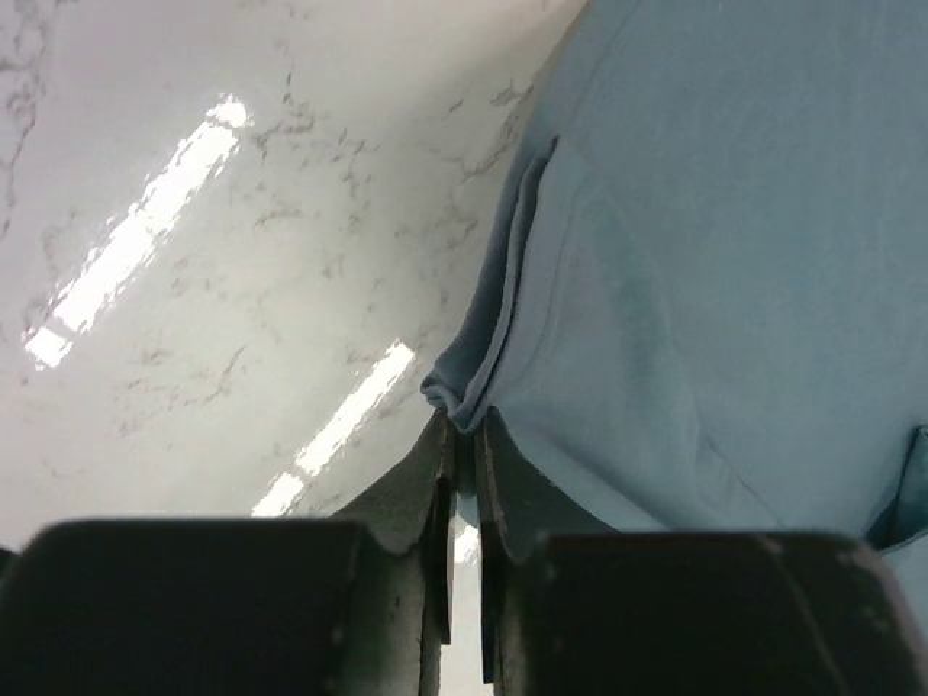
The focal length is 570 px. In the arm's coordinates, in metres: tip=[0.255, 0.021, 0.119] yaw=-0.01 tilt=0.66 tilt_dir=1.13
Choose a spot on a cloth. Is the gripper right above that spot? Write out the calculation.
Cloth: at (693, 334)
Going straight down, the gripper lands at: (392, 325)
Gap right in the picture ≈ 0.155 m
Gap up in the picture ≈ -0.015 m
Picture right, in the arm's axes = (cos(yaw), sin(yaw)) = (cos(-0.01), sin(-0.01)) = (1.000, -0.010)
Picture up, in the arm's axes = (-sin(yaw), cos(yaw)) = (0.010, 1.000)
Move = gap right · picture right + gap up · picture up = 0.155 · (1.000, -0.010) + (-0.015) · (0.010, 1.000) = (0.155, -0.017) m
Goal = tip + move = (0.255, 0.021) + (0.155, -0.017) = (0.410, 0.004) m
Length of the move = √(0.155² + (-0.017)²) = 0.156 m
Lined up (within 0.02 m)? 0.156 ≥ 0.02, so no
